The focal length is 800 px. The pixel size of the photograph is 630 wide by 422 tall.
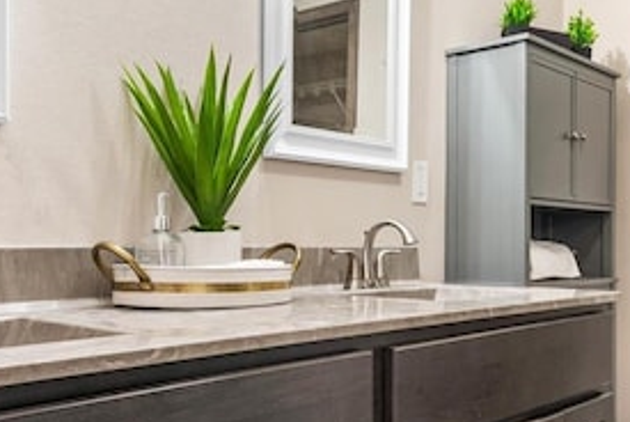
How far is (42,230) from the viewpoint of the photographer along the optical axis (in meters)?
1.33

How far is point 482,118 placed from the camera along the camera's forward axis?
231 cm

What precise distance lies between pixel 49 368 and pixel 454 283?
68.9 inches

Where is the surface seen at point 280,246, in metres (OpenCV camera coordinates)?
(-0.07, 0.08, 1.67)

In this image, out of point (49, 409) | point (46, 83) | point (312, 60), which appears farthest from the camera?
point (312, 60)

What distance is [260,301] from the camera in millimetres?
1389

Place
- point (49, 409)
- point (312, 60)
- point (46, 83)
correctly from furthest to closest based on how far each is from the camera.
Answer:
1. point (312, 60)
2. point (46, 83)
3. point (49, 409)

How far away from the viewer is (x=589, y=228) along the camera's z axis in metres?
2.79

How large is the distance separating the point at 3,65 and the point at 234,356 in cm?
67

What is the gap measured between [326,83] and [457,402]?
3.02ft

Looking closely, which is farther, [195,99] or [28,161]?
[195,99]

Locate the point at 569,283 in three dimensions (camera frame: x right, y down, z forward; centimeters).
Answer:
(76, 22, 246)

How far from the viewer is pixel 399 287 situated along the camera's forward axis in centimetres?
190

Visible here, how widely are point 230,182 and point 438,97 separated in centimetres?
97

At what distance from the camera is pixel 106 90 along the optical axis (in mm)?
1450

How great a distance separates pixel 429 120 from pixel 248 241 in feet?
2.59

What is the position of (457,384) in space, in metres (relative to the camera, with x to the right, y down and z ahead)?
(0.22, 0.27, 1.27)

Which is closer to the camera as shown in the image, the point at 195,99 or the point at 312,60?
the point at 195,99

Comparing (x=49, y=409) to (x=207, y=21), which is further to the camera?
(x=207, y=21)

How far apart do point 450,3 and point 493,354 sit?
133 centimetres

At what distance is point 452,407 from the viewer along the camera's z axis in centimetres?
126

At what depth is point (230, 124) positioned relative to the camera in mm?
1562

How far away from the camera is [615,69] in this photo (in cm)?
286
